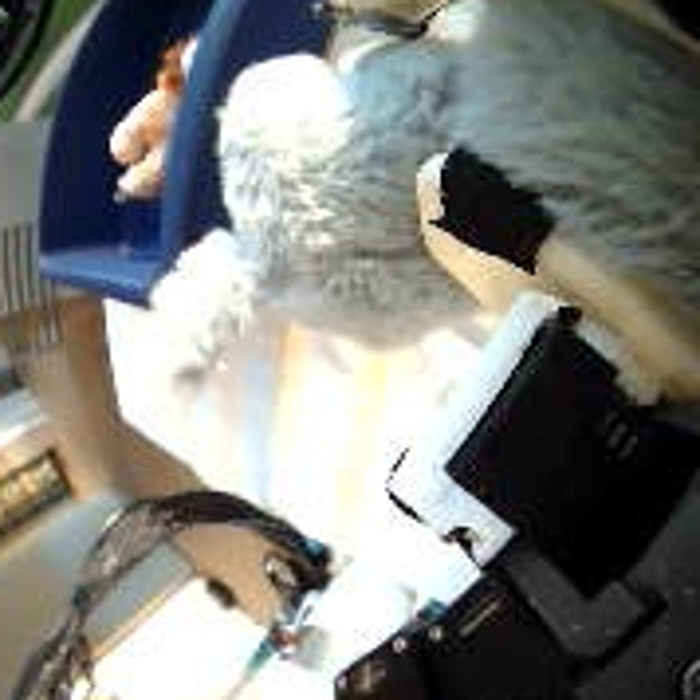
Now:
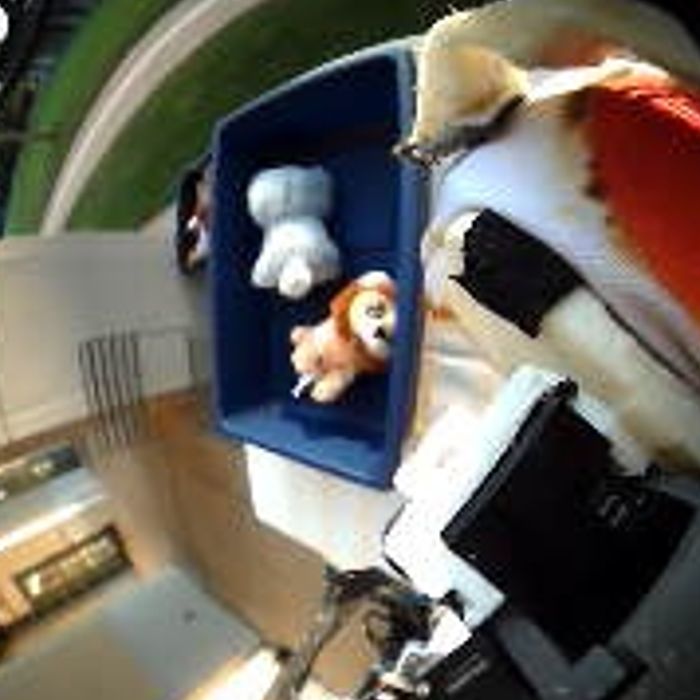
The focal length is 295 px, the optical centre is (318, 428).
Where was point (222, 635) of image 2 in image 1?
[155, 563]
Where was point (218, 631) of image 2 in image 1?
[151, 559]
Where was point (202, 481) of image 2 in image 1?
hidden
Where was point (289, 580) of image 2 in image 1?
hidden
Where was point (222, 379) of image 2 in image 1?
[43, 205]
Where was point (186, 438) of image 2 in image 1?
hidden
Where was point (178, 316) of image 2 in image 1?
hidden
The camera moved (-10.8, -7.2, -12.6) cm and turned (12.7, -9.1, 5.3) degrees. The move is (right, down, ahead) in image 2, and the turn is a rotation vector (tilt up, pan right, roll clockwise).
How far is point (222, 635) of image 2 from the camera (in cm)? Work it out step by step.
In image 1: (155, 563)
Lens distortion: too large to triangulate
Depth by eye ≈ 290.3 cm
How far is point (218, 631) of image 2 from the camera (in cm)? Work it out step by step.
In image 1: (151, 559)
Lens distortion: too large to triangulate
Depth by eye ≈ 294.8 cm
